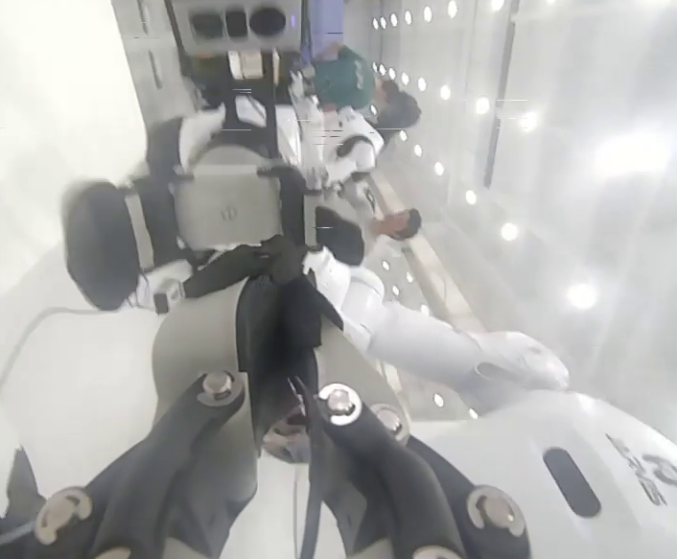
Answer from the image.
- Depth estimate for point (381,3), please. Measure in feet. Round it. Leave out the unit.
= 22
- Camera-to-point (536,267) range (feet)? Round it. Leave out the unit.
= 18
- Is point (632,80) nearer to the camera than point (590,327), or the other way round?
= point (632,80)
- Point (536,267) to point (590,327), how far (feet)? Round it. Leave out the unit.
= 3
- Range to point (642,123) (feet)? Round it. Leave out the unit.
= 14
